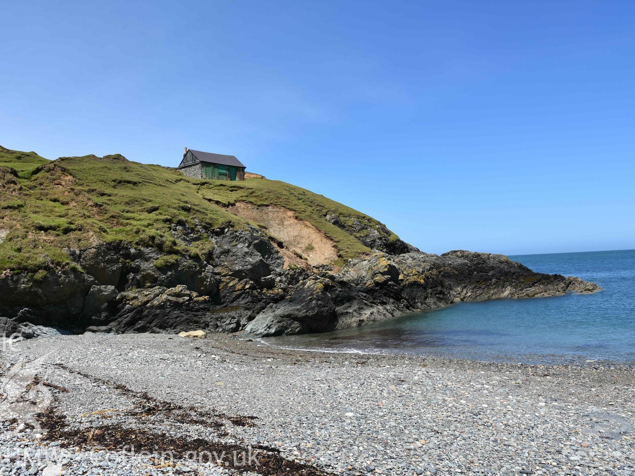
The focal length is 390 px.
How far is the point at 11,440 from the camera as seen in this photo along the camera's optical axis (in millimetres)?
8103

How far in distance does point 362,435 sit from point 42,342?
1843 cm

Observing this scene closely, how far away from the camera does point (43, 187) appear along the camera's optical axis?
38611 mm

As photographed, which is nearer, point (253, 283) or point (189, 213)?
point (253, 283)

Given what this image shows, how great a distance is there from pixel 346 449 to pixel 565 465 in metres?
4.74

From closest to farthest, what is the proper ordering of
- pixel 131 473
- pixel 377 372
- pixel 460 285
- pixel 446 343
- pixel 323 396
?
pixel 131 473 → pixel 323 396 → pixel 377 372 → pixel 446 343 → pixel 460 285

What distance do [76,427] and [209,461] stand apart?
368 cm

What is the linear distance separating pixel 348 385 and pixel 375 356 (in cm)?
768

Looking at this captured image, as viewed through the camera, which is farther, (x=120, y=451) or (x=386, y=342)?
(x=386, y=342)

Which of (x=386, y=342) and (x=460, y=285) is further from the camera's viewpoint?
(x=460, y=285)

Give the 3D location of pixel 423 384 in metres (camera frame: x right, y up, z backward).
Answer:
(3.99, -5.51, -14.90)

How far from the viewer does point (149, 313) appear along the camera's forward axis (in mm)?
28127

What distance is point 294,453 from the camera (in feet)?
28.4

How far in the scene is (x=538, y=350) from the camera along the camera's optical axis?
22.8 meters

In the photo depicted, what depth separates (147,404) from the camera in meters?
11.4

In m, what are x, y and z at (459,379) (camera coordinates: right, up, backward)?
(5.68, -5.68, -15.92)

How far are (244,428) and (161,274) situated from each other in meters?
23.3

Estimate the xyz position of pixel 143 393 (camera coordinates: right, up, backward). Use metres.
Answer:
(-5.53, -4.96, -12.46)

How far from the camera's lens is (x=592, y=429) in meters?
10.8

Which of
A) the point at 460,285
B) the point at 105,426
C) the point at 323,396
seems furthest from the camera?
the point at 460,285

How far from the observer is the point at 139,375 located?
14.8 m

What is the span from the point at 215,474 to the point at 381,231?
60.1 m

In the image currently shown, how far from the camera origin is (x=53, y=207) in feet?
113
